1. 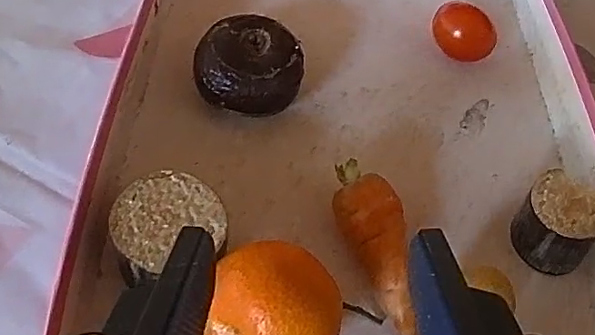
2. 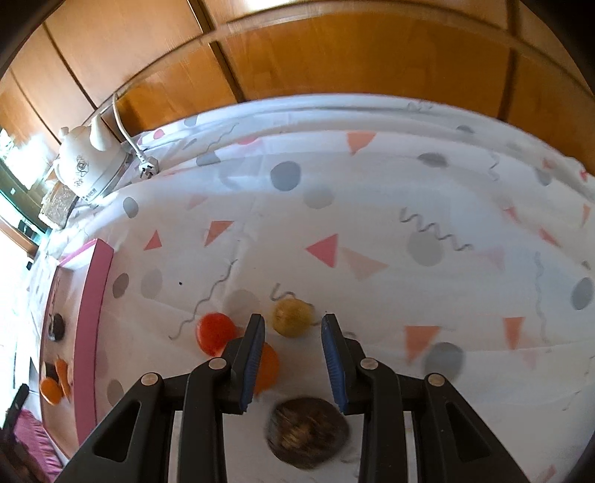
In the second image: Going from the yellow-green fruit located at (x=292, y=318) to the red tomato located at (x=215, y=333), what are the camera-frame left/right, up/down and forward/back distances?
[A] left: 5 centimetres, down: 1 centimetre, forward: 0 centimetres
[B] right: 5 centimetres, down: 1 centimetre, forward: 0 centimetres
A
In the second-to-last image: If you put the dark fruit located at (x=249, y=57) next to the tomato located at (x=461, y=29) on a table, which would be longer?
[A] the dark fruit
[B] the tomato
A
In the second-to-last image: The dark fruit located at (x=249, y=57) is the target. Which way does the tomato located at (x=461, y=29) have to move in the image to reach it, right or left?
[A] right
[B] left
B
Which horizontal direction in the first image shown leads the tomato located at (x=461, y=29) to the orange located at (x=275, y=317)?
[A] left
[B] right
A
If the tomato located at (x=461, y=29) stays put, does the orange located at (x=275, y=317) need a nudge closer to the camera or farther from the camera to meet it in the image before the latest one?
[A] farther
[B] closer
A
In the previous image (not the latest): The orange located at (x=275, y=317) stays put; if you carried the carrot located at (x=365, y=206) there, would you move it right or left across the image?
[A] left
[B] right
A
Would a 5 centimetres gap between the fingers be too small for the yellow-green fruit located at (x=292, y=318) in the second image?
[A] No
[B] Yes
A
